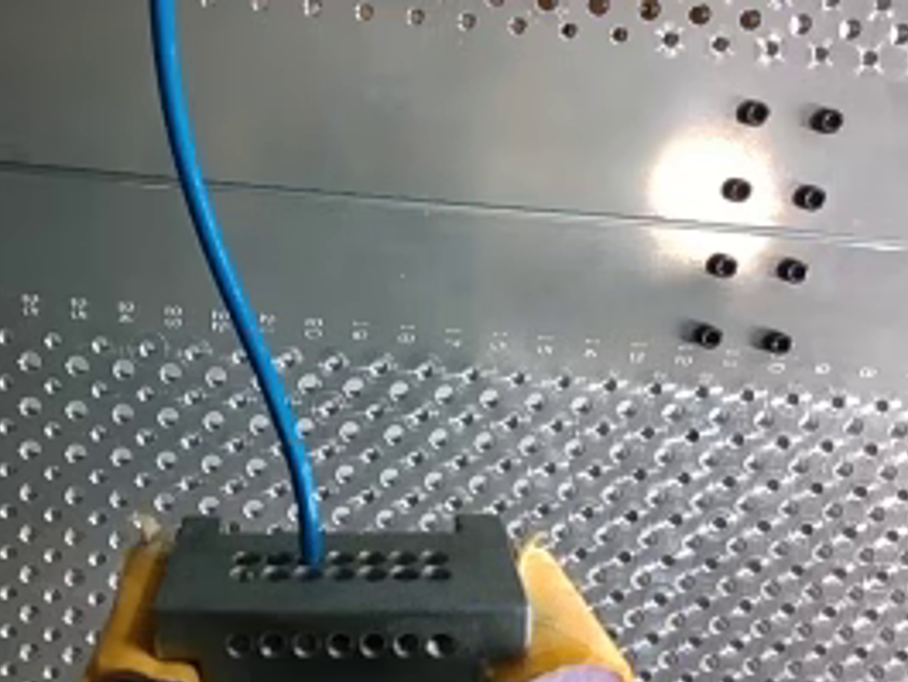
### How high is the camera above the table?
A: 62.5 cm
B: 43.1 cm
B

